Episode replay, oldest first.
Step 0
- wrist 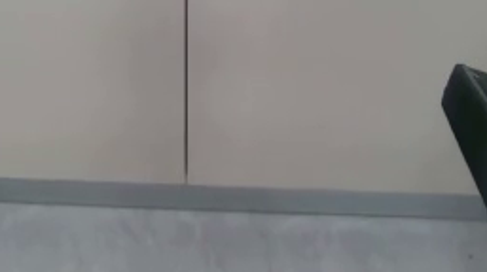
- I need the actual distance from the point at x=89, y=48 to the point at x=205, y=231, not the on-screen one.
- approximately 40.1 centimeters
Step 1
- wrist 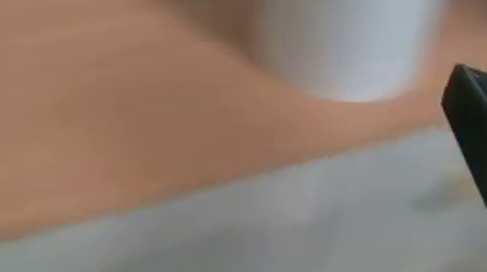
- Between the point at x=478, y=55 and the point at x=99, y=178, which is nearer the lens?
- the point at x=99, y=178
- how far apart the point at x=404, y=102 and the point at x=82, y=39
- approximately 30.4 centimeters
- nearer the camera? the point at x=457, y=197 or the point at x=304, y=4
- the point at x=304, y=4
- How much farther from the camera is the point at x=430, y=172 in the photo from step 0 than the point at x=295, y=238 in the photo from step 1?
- 28.2 centimeters
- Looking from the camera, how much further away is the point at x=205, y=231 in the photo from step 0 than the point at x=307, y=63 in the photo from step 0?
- approximately 25.1 centimeters
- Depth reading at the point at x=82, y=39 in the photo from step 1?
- approximately 58.6 centimeters
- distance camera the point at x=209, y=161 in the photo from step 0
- approximately 88.7 centimeters
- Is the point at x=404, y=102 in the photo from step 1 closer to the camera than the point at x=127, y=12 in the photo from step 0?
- yep
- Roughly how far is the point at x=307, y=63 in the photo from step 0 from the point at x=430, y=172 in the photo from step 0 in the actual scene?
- approximately 27.7 centimeters
